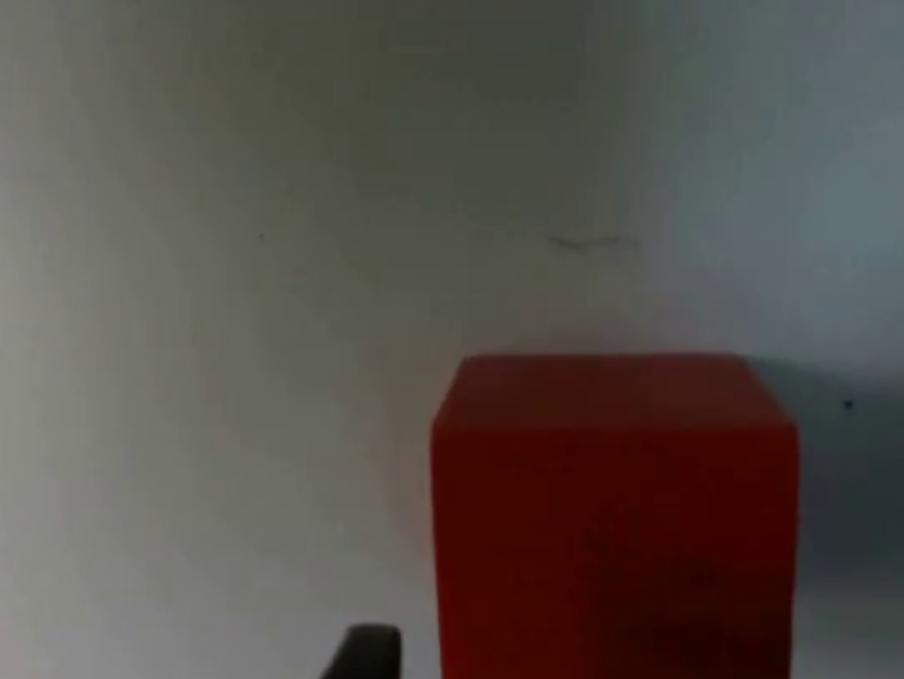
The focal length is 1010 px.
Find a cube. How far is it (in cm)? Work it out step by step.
Location: (616, 491)
Opposite edges: (436, 553), (794, 553)
Span in pixels = 794 − 436 = 358 px
Real span ≈ 4.9 cm
Depth = focal length × real span ÷ span in pixels = 1010 × 4.9 ÷ 358 = 13.8 cm
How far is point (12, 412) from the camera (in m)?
0.204
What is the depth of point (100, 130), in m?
0.189
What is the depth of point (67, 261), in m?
0.195
